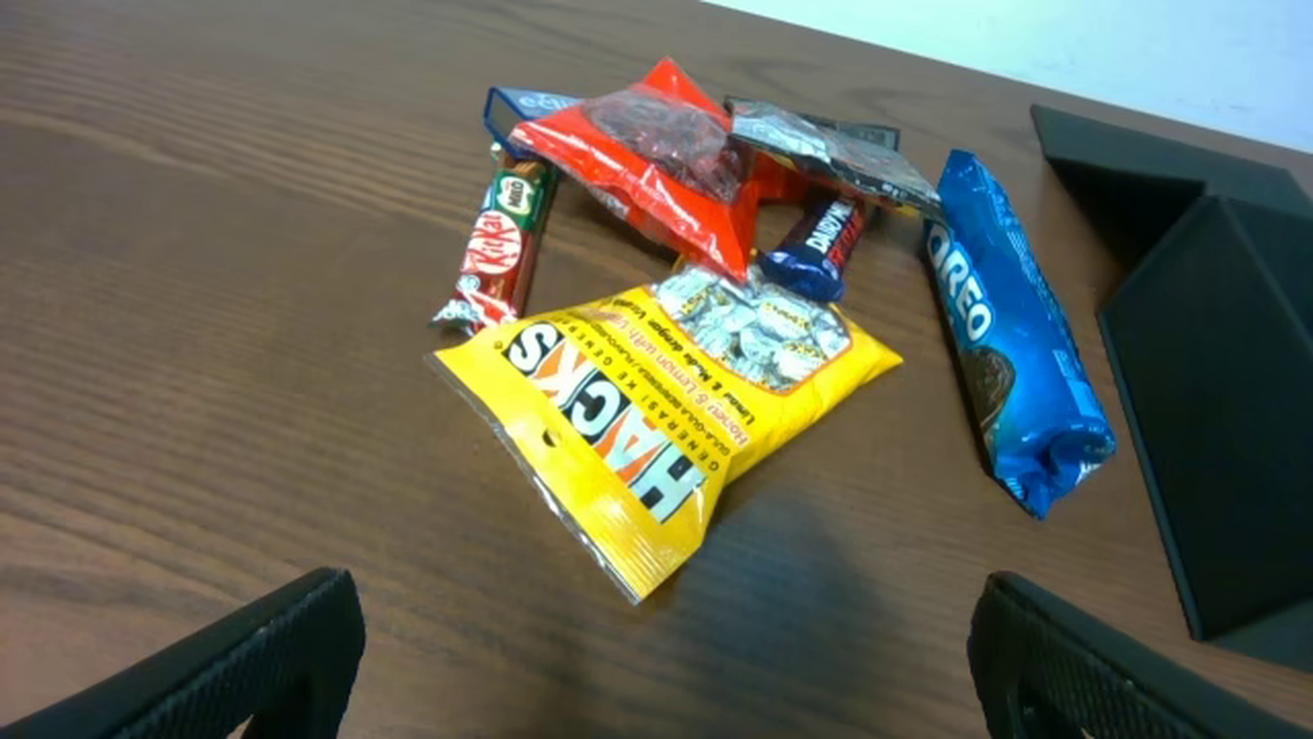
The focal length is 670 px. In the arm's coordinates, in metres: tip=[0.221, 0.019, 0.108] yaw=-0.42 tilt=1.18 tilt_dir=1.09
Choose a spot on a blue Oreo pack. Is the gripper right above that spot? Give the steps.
Blue Oreo pack: at (1041, 419)
Spot straight below the gripper: below the image
Offset right in the image ≈ 0.157 m
Offset up in the image ≈ 0.114 m
Image right, in the arm's axes = (cos(yaw), sin(yaw)) = (cos(-0.42), sin(-0.42)) = (0.913, -0.408)
Image up, in the arm's axes = (-sin(yaw), cos(yaw)) = (0.408, 0.913)
Move = offset right × image right + offset up × image up = 0.157 × (0.913, -0.408) + 0.114 × (0.408, 0.913) = (0.190, 0.040) m
Target = tip + move = (0.221, 0.019) + (0.190, 0.040) = (0.411, 0.059) m
Distance to move = √(0.190² + 0.040²) = 0.194 m
Lined up (within 0.02 m)? 0.194 ≥ 0.02, so no
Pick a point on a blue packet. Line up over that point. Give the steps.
Blue packet: at (513, 103)
Spot straight below the gripper: below the image
Offset right in the image ≈ -0.062 m
Offset up in the image ≈ 0.266 m
Image right, in the arm's axes = (cos(yaw), sin(yaw)) = (cos(-0.42), sin(-0.42)) = (0.913, -0.408)
Image up, in the arm's axes = (-sin(yaw), cos(yaw)) = (0.408, 0.913)
Move = offset right × image right + offset up × image up = -0.062 × (0.913, -0.408) + 0.266 × (0.408, 0.913) = (0.052, 0.268) m
Target = tip + move = (0.221, 0.019) + (0.052, 0.268) = (0.273, 0.287) m
Distance to move = √(0.052² + 0.268²) = 0.273 m
Lined up before the move (within 0.02 m)? 0.273 ≥ 0.02, so no
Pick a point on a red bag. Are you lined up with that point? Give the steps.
Red bag: at (641, 142)
Spot straight below the gripper: below the image
Offset right in the image ≈ 0.000 m
Offset up in the image ≈ 0.227 m
Image right, in the arm's axes = (cos(yaw), sin(yaw)) = (cos(-0.42), sin(-0.42)) = (0.913, -0.408)
Image up, in the arm's axes = (-sin(yaw), cos(yaw)) = (0.408, 0.913)
Move = offset right × image right + offset up × image up = 0.000 × (0.913, -0.408) + 0.227 × (0.408, 0.913) = (0.093, 0.207) m
Target = tip + move = (0.221, 0.019) + (0.093, 0.207) = (0.314, 0.226) m
Distance to move = √(0.093² + 0.207²) = 0.227 m
Lined up (within 0.02 m)? 0.227 ≥ 0.02, so no
